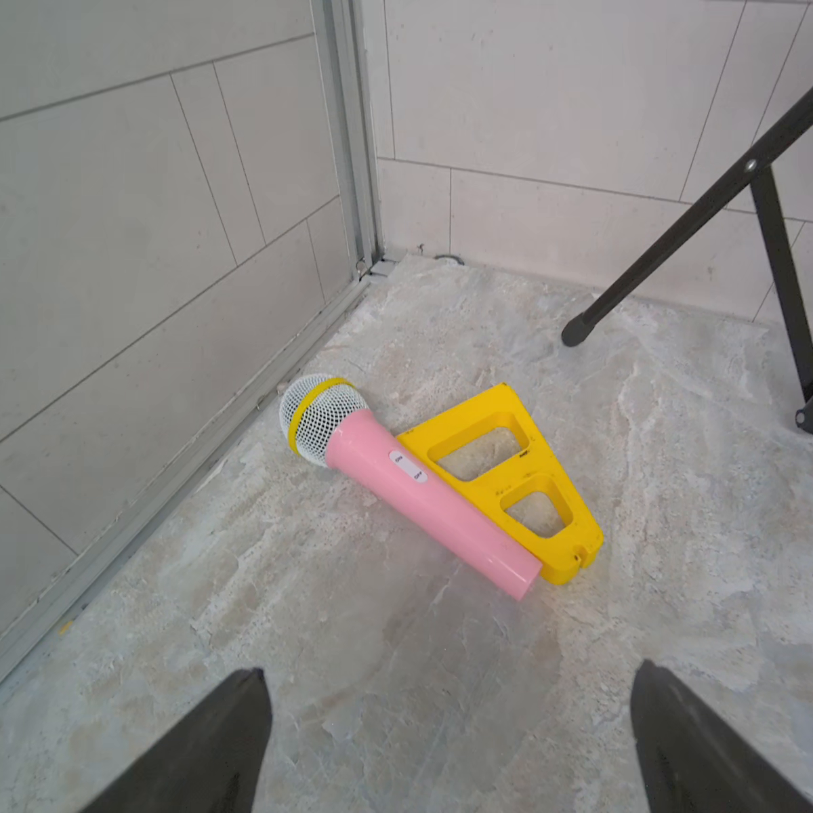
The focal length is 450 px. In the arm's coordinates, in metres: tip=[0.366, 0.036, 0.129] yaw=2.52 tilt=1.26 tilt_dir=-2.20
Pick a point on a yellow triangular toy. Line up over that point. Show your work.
Yellow triangular toy: at (497, 465)
Spot straight below the gripper: (449, 794)
Gap right in the picture ≈ 0.030 m
Gap up in the picture ≈ 0.154 m
Picture right, in the arm's axes = (cos(yaw), sin(yaw)) = (cos(2.52), sin(2.52)) = (-0.813, 0.582)
Picture up, in the arm's axes = (-sin(yaw), cos(yaw)) = (-0.582, -0.813)
Move = gap right · picture right + gap up · picture up = 0.030 · (-0.813, 0.582) + 0.154 · (-0.582, -0.813) = (-0.114, -0.108) m
Target = tip + move = (0.366, 0.036) + (-0.114, -0.108) = (0.252, -0.072) m
Distance to move = √((-0.114)² + (-0.108)²) = 0.157 m
Lined up before moving (within 0.02 m)? 0.157 ≥ 0.02, so no
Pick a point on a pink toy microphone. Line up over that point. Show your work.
Pink toy microphone: at (406, 485)
Spot straight below the gripper: (449, 794)
Gap right in the picture ≈ -0.023 m
Gap up in the picture ≈ 0.119 m
Picture right, in the arm's axes = (cos(yaw), sin(yaw)) = (cos(2.52), sin(2.52)) = (-0.813, 0.582)
Picture up, in the arm's axes = (-sin(yaw), cos(yaw)) = (-0.582, -0.813)
Move = gap right · picture right + gap up · picture up = -0.023 · (-0.813, 0.582) + 0.119 · (-0.582, -0.813) = (-0.051, -0.110) m
Target = tip + move = (0.366, 0.036) + (-0.051, -0.110) = (0.315, -0.074) m
Distance to move = √((-0.051)² + (-0.110)²) = 0.121 m
Lined up before moving (within 0.02 m)? 0.121 ≥ 0.02, so no
